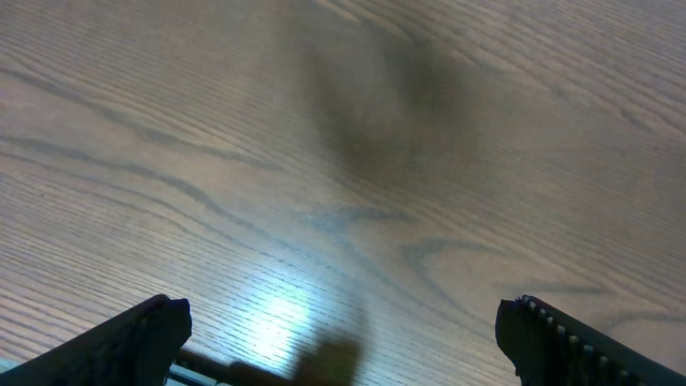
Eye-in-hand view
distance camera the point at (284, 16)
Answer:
Approx. 37.8 centimetres
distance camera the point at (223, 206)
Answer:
Approx. 35.4 centimetres
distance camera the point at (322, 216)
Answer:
Approx. 35.6 centimetres
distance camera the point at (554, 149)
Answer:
Approx. 37.0 centimetres
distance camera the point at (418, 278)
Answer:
Approx. 35.2 centimetres
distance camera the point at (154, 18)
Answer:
Approx. 37.4 centimetres
